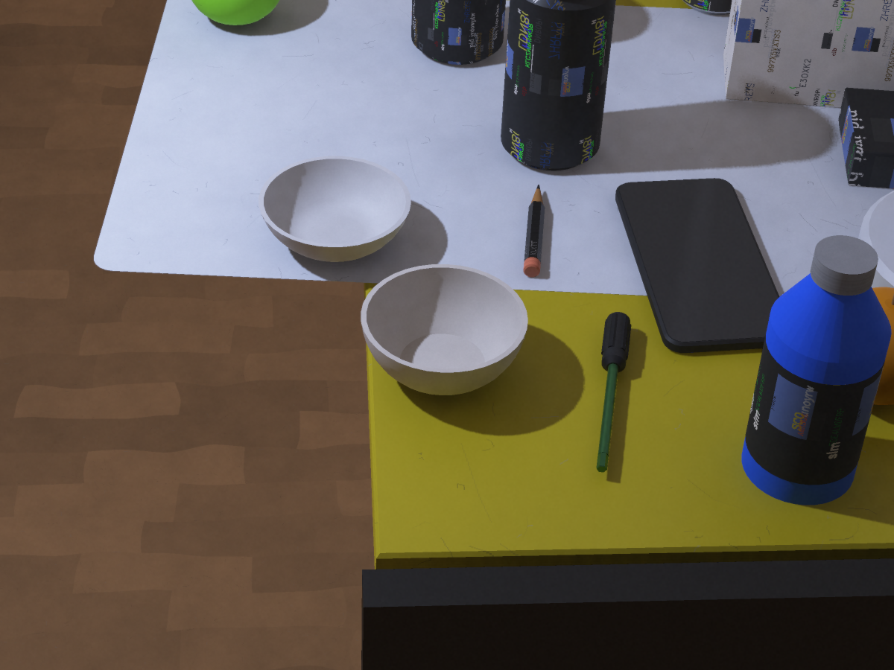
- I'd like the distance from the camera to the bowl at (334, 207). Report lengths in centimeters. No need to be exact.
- 109 cm
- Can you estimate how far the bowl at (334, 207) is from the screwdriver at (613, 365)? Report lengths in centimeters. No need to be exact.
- 22 cm
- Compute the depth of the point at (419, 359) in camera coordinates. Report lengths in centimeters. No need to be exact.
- 99 cm
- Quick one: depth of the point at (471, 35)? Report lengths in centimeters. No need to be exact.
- 121 cm
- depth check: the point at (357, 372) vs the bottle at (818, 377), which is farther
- The point at (357, 372)
